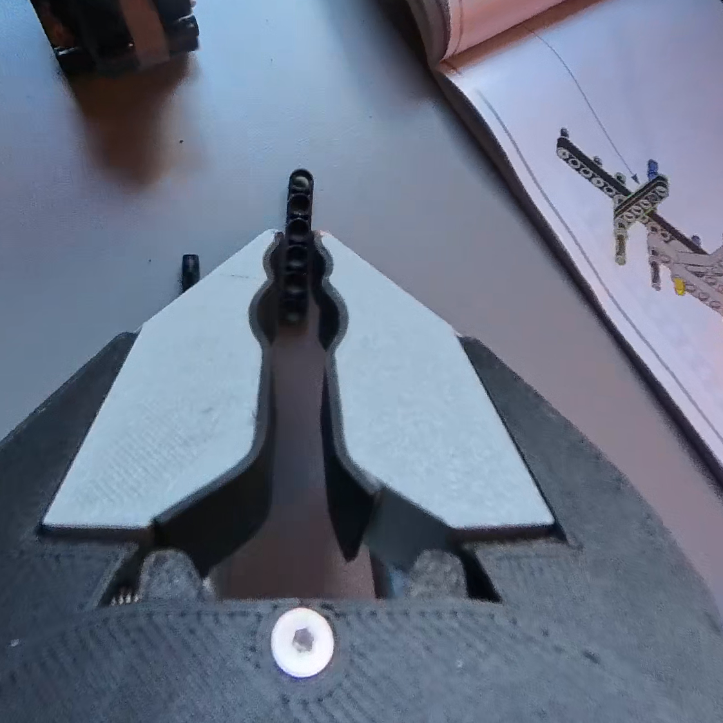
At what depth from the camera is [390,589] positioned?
0.14 metres

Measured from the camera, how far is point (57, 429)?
74 millimetres

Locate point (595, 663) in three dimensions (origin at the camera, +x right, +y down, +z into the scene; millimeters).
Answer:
(21, 27, 57)

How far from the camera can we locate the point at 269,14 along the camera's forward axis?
0.504 ft

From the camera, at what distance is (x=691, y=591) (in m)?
0.07

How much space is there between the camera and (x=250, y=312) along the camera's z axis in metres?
0.10

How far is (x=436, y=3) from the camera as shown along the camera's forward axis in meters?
0.15

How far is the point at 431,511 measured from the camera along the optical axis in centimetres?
7.1

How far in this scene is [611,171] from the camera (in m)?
0.18

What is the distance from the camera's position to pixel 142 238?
13.6cm

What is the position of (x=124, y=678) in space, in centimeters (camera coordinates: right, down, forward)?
(-2.2, 2.8, 5.0)

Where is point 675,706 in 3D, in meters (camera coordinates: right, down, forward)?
(0.028, 0.031, 0.058)
